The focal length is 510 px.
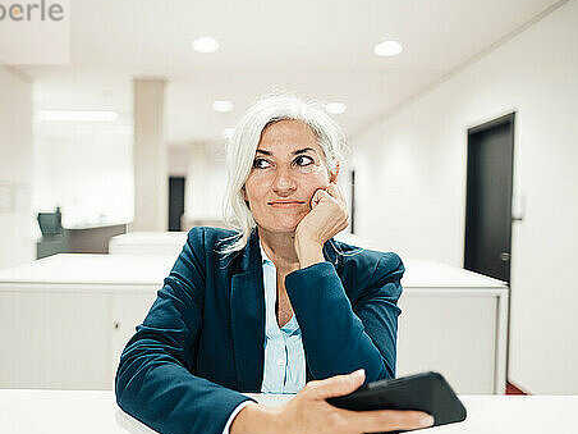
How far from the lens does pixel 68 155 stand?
1086cm

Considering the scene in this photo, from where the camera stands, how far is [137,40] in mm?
3895

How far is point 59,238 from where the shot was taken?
561cm

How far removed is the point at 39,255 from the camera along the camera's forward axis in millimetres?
5616

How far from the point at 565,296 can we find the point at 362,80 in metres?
2.97

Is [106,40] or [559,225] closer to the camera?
[559,225]

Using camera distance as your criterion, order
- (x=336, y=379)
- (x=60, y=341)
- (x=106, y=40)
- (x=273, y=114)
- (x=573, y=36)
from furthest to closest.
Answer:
(x=106, y=40), (x=573, y=36), (x=60, y=341), (x=273, y=114), (x=336, y=379)

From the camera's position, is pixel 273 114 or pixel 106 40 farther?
pixel 106 40

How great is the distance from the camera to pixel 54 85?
18.2 feet

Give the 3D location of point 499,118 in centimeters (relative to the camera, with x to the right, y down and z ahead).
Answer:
(158, -74, 394)

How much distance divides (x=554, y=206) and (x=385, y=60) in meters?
1.94

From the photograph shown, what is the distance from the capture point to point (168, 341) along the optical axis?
3.29ft

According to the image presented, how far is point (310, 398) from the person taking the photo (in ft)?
2.17

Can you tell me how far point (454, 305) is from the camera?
192 cm

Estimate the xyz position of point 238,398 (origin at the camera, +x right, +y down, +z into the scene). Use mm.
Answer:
(-74, 266, 737)

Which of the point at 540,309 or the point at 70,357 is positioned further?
the point at 540,309

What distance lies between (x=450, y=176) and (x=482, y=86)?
0.96 m

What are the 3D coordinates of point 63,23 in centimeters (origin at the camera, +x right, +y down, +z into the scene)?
(-162, -138, 358)

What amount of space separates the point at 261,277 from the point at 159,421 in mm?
472

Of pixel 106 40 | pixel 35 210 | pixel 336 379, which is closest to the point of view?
pixel 336 379

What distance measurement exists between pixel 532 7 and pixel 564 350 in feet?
6.87

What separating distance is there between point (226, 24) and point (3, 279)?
2389 millimetres

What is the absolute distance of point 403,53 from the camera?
4.22 meters
